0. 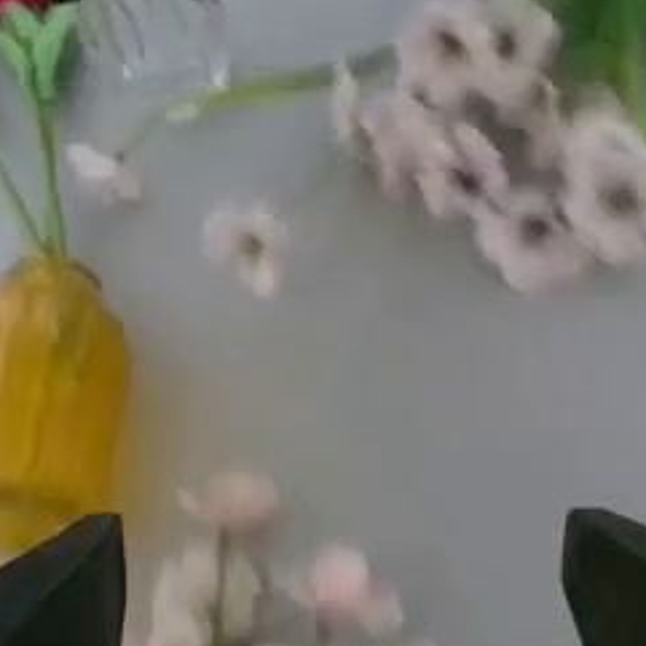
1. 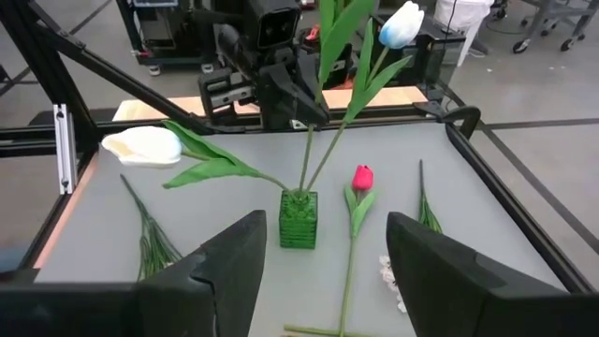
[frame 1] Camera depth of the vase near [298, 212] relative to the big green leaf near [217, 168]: farther.
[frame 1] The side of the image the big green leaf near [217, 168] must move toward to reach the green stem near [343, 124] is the right.
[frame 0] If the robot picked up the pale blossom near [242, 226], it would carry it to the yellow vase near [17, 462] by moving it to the left in the frame.
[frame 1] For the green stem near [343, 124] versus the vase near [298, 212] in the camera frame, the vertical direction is up.
